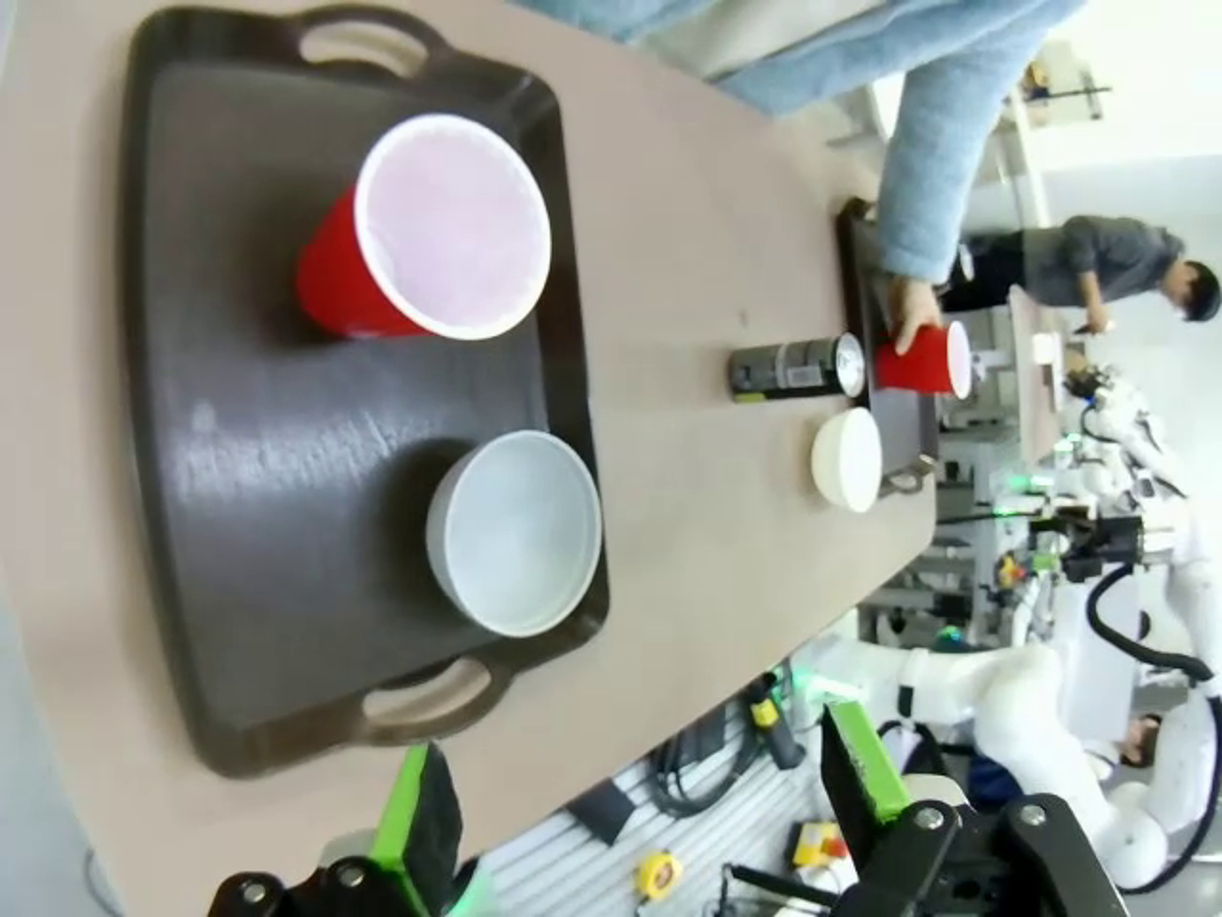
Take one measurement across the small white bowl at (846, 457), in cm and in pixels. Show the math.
Physical span: about 11.1 cm
Opposite edges: (846, 411), (846, 507)
Apparent span = 507 - 411 = 96 px
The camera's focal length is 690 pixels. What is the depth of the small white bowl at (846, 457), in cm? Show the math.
Distance = focal length * physical span / apparent span = 690 * 11.1 / 96 = 79.8 cm
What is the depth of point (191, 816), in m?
0.290
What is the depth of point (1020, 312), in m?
2.341
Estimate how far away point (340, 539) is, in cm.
36.0
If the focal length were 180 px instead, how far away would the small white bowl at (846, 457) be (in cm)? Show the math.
Distance = focal length * physical span / apparent span = 180 * 11.1 / 96 = 20.8 cm
